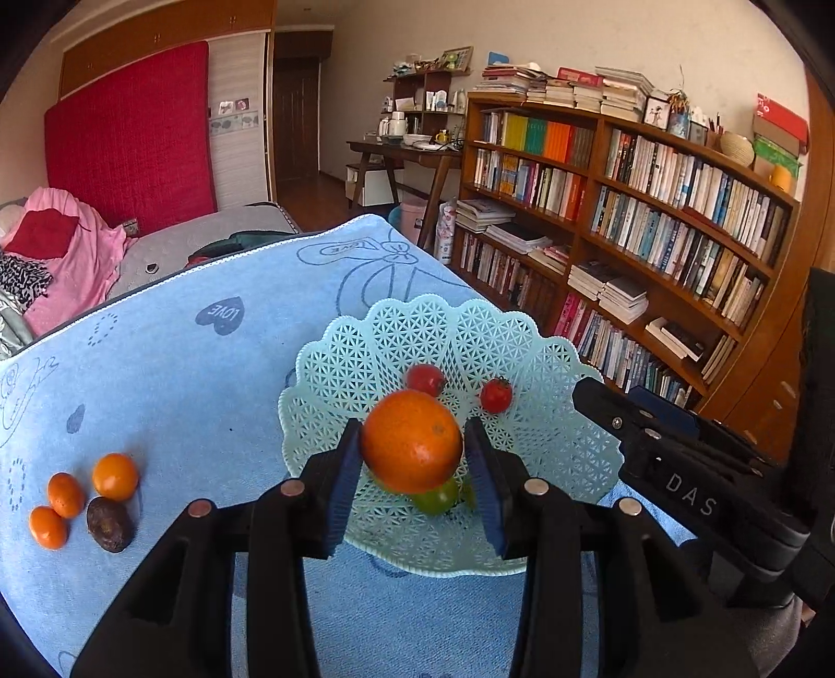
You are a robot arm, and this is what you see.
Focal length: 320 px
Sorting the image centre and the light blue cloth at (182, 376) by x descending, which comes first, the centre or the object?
The centre
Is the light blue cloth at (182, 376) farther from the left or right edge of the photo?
Right
